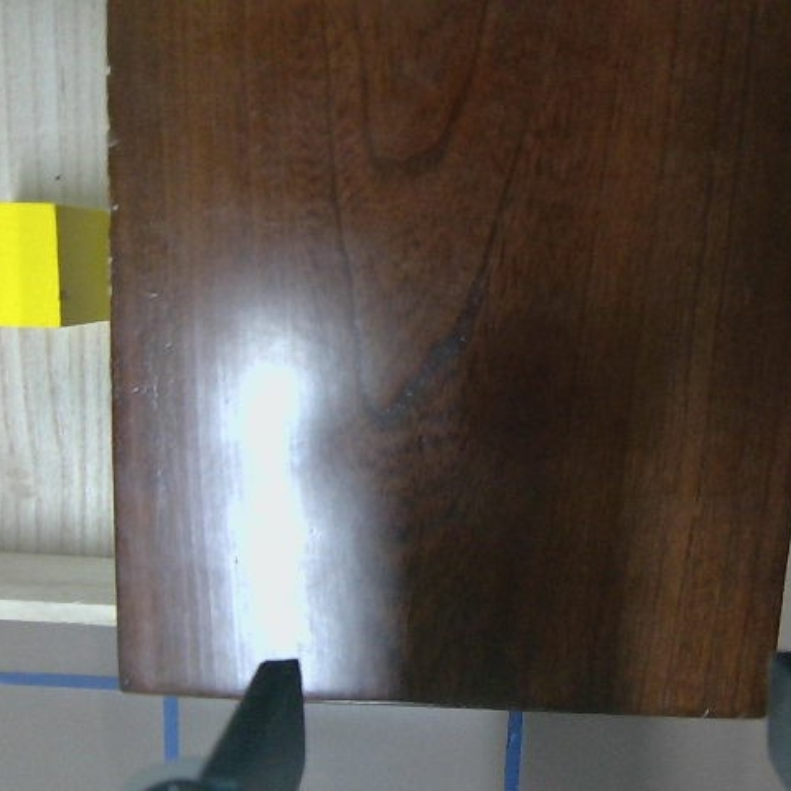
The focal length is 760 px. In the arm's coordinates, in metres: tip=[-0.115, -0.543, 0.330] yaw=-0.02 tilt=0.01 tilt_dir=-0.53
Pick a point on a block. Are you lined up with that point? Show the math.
Block: pixel (25, 264)
Going straight down, the gripper lands at: (503, 509)
Gap right in the picture ≈ -0.192 m
Gap up in the picture ≈ 0.098 m
Picture right, in the arm's axes = (cos(yaw), sin(yaw)) = (cos(-0.02), sin(-0.02)) = (1.000, -0.020)
Picture up, in the arm's axes = (-sin(yaw), cos(yaw)) = (0.020, 1.000)
Move = gap right × picture right + gap up × picture up = -0.192 × (1.000, -0.020) + 0.098 × (0.020, 1.000) = (-0.190, 0.102) m
Target = tip + move = (-0.115, -0.543) + (-0.190, 0.102) = (-0.305, -0.441) m
Length of the move = √((-0.190)² + 0.102²) = 0.216 m
Lined up (within 0.02 m)? 0.216 ≥ 0.02, so no
